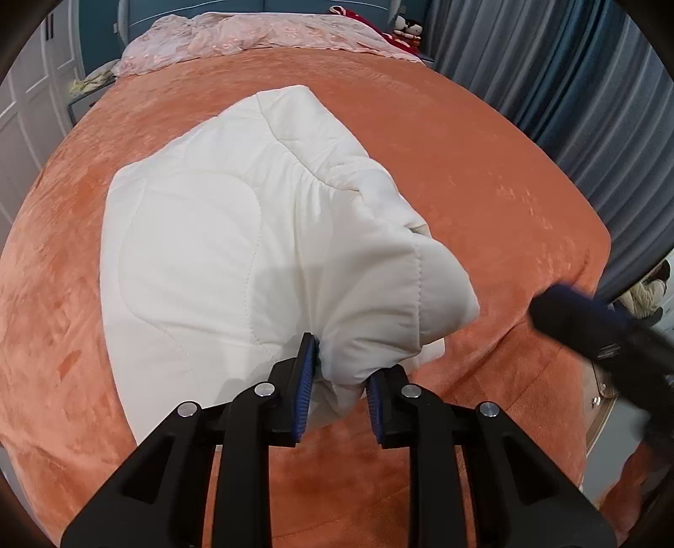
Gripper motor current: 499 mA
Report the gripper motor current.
The gripper motor current is 499 mA.

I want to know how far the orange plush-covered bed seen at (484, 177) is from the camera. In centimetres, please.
About 44.3 centimetres.

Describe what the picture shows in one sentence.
A black two-jaw gripper pinches a folded white padded item on a bed with an orange plush cover, with curtains to the right and a second dark gripper part at the right edge.

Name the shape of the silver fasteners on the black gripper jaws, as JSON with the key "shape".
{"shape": "round"}

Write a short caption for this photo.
Gripper pinching white quilted fabric

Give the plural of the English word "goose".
Geese

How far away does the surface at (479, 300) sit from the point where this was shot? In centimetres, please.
About 28.1 centimetres.

